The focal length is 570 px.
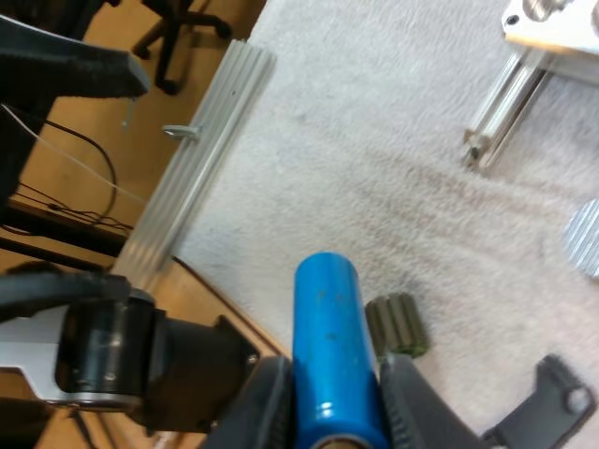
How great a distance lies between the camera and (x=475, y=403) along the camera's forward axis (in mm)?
386

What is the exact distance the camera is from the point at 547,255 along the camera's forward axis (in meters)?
0.384

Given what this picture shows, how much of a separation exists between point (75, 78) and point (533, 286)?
317mm

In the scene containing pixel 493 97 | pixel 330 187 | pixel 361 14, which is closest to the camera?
pixel 493 97

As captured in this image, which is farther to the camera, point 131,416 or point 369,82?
point 369,82

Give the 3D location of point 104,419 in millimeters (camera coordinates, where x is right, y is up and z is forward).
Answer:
(-235, -215, 666)

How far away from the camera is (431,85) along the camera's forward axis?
49.3 centimetres

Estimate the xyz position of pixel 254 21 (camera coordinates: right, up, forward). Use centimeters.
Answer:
(-18.0, 73.1, 196.3)

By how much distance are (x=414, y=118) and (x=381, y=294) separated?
0.513 ft

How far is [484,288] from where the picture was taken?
40.7cm

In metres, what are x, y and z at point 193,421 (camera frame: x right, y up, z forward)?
(-0.104, -0.171, 0.524)

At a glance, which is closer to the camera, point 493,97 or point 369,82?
point 493,97

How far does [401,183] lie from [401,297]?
11.2 cm

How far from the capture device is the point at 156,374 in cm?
47.1

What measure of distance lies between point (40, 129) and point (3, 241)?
0.803 m

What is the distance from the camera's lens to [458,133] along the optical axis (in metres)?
0.461

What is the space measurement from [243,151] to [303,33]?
14.7 centimetres

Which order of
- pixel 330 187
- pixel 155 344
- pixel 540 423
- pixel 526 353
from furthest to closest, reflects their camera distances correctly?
pixel 330 187, pixel 155 344, pixel 526 353, pixel 540 423

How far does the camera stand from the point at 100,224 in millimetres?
1848

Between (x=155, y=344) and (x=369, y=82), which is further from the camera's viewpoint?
(x=369, y=82)

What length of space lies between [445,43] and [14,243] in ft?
5.309

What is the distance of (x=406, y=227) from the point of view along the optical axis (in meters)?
0.467

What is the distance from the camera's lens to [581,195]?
381 millimetres
